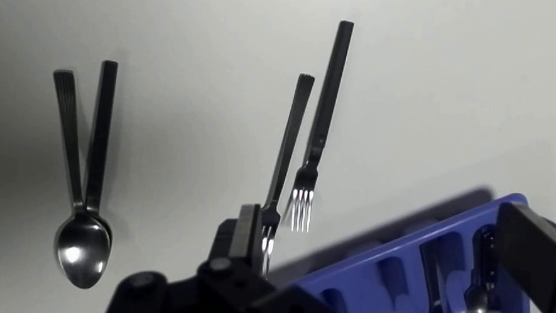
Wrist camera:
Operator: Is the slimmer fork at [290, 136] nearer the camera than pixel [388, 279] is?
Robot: Yes
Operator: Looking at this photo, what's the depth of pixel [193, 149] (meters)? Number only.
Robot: 0.381
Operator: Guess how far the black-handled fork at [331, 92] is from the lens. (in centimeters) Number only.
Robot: 38.4
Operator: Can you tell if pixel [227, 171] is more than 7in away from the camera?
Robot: Yes
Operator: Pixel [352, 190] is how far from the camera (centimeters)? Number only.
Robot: 43.1
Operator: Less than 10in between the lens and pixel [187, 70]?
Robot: No
